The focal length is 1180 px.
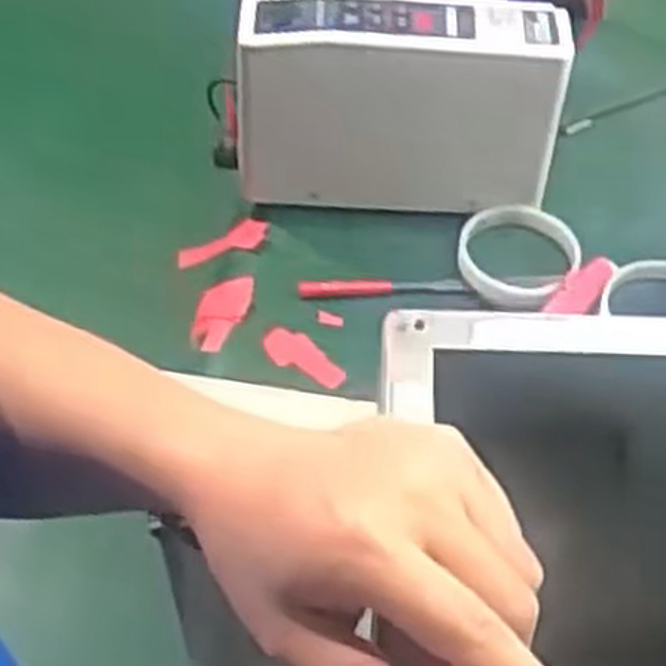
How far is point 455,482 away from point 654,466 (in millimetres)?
167

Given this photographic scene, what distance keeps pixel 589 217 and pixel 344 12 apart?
9.81 inches

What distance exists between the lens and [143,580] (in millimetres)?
1553

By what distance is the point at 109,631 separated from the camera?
153.5cm

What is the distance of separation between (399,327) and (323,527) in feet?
0.342

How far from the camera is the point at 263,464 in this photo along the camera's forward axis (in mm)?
335

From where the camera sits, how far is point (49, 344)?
0.428 m

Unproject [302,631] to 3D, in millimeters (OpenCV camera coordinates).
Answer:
(-8, 78, 309)

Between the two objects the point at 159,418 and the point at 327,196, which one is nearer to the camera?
the point at 159,418

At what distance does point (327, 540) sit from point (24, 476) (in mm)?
163

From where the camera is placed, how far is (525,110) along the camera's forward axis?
0.761 m

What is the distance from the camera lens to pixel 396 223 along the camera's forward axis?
2.729ft

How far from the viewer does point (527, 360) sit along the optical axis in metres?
0.388

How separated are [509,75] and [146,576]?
3.300 feet

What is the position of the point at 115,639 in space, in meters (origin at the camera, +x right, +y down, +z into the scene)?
(-0.275, 0.390, 1.530)

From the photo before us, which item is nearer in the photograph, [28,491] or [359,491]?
[359,491]

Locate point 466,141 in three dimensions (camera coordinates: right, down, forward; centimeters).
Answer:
(9.0, -13.0, 79.4)

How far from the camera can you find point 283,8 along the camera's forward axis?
0.740 m

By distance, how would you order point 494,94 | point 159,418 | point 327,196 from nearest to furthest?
point 159,418, point 494,94, point 327,196

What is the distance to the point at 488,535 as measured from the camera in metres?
0.312

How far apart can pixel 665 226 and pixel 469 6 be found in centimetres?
22.6

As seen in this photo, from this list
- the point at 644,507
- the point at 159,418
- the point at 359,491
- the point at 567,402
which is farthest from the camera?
the point at 644,507

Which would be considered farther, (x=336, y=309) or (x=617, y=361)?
(x=336, y=309)
